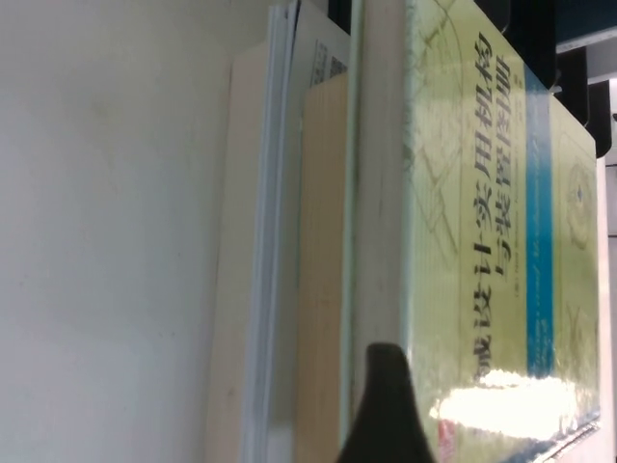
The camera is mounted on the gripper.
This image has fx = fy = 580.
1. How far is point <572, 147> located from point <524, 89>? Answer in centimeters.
8.2 cm
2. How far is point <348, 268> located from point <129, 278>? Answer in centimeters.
9.6 cm
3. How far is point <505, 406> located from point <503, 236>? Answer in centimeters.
5.7 cm
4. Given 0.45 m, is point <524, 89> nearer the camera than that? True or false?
true
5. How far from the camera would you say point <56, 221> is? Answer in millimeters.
190 mm
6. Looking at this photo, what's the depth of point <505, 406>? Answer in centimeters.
19.4 cm
